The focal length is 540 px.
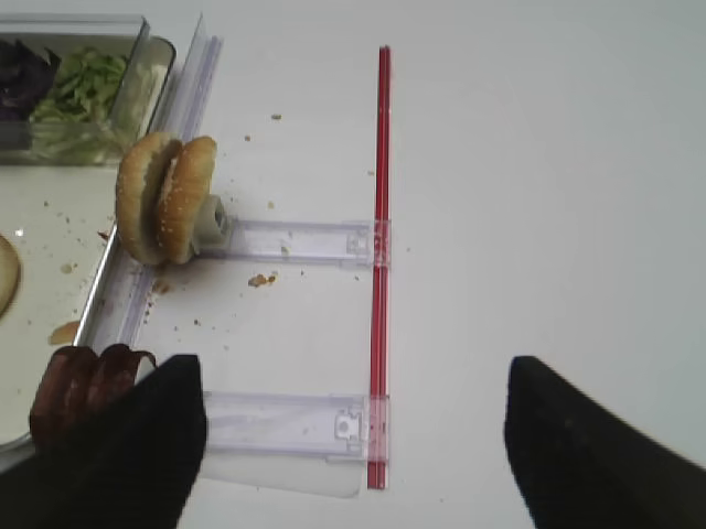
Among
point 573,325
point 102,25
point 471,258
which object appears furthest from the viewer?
point 102,25

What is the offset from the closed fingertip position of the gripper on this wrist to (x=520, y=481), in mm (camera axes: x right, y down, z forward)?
(34, 15, -8)

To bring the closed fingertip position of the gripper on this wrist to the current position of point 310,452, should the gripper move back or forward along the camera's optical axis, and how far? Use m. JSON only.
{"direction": "forward", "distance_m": 0.195}

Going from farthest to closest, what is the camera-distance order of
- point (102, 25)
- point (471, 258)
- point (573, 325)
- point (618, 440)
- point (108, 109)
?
point (102, 25) > point (108, 109) > point (471, 258) > point (573, 325) > point (618, 440)

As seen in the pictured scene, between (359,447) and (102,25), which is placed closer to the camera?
(359,447)

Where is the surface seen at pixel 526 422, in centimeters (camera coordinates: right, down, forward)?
(3.4, 3.5, 10.7)

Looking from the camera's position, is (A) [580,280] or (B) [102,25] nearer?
(A) [580,280]

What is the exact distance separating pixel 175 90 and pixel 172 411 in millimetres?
434

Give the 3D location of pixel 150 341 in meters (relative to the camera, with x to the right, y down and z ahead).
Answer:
(-0.133, 0.060, 0.350)

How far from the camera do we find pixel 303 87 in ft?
1.60

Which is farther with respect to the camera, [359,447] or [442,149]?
[442,149]

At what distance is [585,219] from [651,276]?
0.197 feet

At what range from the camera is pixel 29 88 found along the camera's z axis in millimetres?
441

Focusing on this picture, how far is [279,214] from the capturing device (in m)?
0.41

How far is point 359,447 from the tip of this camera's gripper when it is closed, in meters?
0.21

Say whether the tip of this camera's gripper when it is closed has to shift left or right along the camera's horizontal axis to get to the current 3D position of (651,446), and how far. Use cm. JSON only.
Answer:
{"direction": "right", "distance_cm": 4.5}

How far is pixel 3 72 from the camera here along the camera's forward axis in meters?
0.45

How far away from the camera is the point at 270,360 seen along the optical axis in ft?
1.13

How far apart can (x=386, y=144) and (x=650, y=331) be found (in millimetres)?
238

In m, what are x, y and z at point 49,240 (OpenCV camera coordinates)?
(-0.220, -0.005, 0.389)

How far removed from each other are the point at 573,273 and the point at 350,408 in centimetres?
18.4

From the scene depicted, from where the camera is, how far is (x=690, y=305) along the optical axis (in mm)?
370

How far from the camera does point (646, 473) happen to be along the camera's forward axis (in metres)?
0.07

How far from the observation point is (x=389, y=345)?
351mm

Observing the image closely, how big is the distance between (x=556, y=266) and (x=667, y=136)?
0.578 feet

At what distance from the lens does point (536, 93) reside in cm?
48.6

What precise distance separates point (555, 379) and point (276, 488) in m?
0.24
